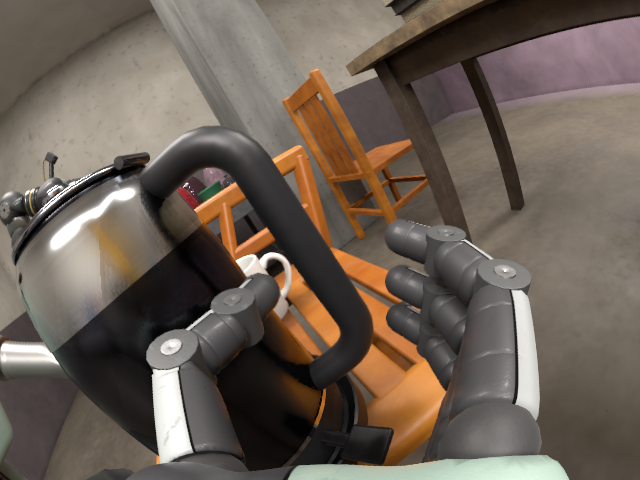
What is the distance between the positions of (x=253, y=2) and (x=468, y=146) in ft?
6.092

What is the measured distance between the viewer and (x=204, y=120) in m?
2.246

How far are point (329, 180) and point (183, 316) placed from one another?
52.02 inches

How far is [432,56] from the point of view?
1.619ft

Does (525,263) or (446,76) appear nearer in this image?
(525,263)

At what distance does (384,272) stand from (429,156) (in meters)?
0.463

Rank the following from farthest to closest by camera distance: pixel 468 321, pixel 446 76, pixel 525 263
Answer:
pixel 446 76 → pixel 525 263 → pixel 468 321

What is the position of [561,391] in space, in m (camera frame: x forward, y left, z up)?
(0.369, -0.504, -0.316)

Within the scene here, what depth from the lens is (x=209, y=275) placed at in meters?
0.135

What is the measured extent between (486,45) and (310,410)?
0.619m

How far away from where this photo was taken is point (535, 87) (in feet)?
7.371

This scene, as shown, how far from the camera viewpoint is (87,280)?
90 millimetres

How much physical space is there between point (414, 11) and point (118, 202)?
611 mm

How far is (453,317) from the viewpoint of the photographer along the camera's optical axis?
0.091m

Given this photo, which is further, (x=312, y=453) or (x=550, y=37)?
(x=550, y=37)

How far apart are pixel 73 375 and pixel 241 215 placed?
1502 mm

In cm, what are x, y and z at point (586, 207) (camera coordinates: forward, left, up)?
(71.3, -100.2, 12.2)

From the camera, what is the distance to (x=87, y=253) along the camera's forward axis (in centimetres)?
9.2

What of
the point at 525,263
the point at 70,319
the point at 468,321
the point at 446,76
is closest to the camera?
the point at 468,321

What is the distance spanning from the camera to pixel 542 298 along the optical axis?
0.590 meters

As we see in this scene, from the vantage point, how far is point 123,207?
10.8 centimetres

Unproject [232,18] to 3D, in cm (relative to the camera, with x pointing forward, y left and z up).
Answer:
(111.7, 46.5, 117.8)
